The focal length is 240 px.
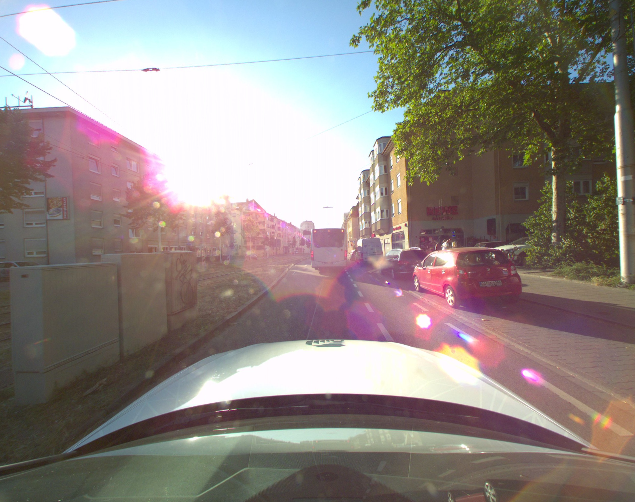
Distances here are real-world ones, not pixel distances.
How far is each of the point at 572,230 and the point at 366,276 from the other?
365 inches

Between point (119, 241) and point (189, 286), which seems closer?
point (189, 286)

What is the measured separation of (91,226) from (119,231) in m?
2.99

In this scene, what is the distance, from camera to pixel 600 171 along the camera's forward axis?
20024 mm

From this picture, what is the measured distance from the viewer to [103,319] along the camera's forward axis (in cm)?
291

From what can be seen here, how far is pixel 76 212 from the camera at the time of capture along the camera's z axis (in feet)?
71.7

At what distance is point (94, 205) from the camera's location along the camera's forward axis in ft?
77.5

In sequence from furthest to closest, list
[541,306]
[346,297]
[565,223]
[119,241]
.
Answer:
[119,241] → [565,223] → [346,297] → [541,306]

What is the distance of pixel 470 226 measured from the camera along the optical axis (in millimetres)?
23158

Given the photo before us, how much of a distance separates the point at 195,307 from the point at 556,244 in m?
14.3

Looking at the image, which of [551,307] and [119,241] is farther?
[119,241]

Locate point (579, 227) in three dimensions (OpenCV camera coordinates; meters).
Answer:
(10.59, -0.89, 9.76)

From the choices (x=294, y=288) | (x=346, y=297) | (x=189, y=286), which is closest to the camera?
(x=189, y=286)

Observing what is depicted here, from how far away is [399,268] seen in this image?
36.0 feet

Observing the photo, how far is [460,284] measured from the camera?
5716 mm

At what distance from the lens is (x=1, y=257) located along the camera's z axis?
22.0 metres

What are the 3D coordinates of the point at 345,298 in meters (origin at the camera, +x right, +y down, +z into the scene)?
(0.75, 1.55, 7.57)

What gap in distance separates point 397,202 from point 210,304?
23.9 metres

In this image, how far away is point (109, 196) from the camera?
82.7 ft

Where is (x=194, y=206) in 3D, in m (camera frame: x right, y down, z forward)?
(-22.11, -7.41, 41.24)

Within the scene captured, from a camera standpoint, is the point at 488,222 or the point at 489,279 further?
the point at 488,222

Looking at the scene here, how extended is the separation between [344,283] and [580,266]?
28.0 feet

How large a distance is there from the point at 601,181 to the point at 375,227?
21.3 m
